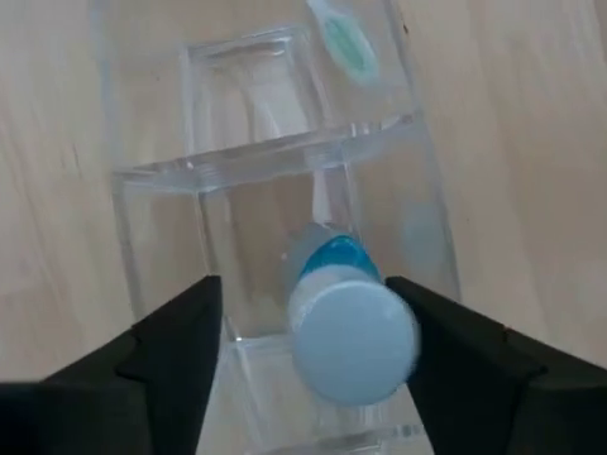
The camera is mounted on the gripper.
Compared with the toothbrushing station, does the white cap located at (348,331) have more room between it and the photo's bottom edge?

no

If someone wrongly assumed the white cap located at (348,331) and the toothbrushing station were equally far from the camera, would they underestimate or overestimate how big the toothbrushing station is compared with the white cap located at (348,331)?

underestimate

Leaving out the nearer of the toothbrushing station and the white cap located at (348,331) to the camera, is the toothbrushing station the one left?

yes

